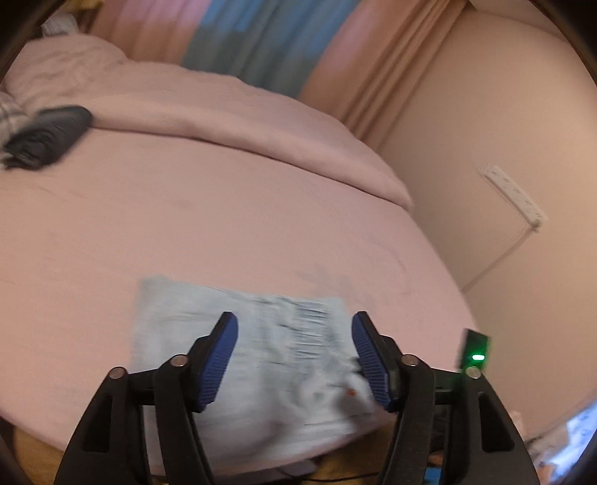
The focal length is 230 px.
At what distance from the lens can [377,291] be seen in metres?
0.404

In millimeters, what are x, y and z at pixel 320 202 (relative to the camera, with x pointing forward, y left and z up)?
(550, -65, 121)

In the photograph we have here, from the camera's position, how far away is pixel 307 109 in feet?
3.361

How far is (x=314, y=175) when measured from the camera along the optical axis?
658 millimetres

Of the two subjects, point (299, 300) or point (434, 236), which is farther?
point (434, 236)

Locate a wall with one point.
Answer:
[504,149]

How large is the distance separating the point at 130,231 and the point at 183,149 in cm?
29.9

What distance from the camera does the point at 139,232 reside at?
27.4 centimetres

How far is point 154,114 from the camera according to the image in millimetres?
433

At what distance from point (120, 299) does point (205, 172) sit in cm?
32.2

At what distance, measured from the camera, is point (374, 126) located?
4.729 ft

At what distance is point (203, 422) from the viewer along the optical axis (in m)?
0.155

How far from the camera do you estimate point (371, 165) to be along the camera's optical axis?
0.764m

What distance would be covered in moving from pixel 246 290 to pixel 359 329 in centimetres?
21.1

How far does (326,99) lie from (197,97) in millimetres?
981

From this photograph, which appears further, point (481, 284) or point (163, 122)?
point (481, 284)

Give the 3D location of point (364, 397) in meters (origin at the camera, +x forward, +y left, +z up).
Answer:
(0.234, -0.087, -0.180)
